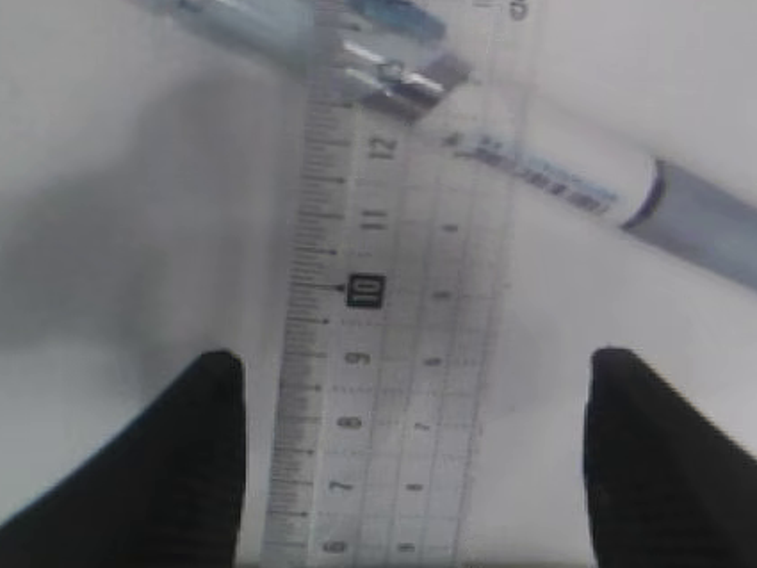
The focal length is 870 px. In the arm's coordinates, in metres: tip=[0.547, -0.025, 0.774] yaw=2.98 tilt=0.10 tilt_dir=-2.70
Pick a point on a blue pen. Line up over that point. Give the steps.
Blue pen: pixel (437, 105)
Spot straight below the gripper: (411, 373)
Gap right in the picture ≈ 0.003 m
Gap up in the picture ≈ 0.041 m
Picture right, in the arm's axes = (cos(yaw), sin(yaw)) = (cos(2.98), sin(2.98)) = (-0.987, 0.161)
Picture up, in the arm's axes = (-sin(yaw), cos(yaw)) = (-0.161, -0.987)
Move = gap right × picture right + gap up × picture up = 0.003 × (-0.987, 0.161) + 0.041 × (-0.161, -0.987) = (-0.010, -0.040) m
New position = tip + move = (0.547, -0.025) + (-0.010, -0.040) = (0.537, -0.065) m
Length of the move = √((-0.010)² + (-0.040)²) = 0.041 m
Lined up already (within 0.02 m)? 0.041 ≥ 0.02, so no
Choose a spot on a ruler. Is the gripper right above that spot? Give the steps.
Ruler: pixel (410, 248)
Spot straight below the gripper: (411, 373)
Gap right in the picture ≈ 0.000 m
Gap up in the picture ≈ 0.020 m
Picture right, in the arm's axes = (cos(yaw), sin(yaw)) = (cos(2.98), sin(2.98)) = (-0.987, 0.161)
Picture up, in the arm's axes = (-sin(yaw), cos(yaw)) = (-0.161, -0.987)
Move = gap right × picture right + gap up × picture up = 0.000 × (-0.987, 0.161) + 0.020 × (-0.161, -0.987) = (-0.003, -0.020) m
New position = tip + move = (0.547, -0.025) + (-0.003, -0.020) = (0.544, -0.045) m
Length of the move = √((-0.003)² + (-0.020)²) = 0.02022 m
Lined up (within 0.02 m)? 0.02022 ≥ 0.02, so no
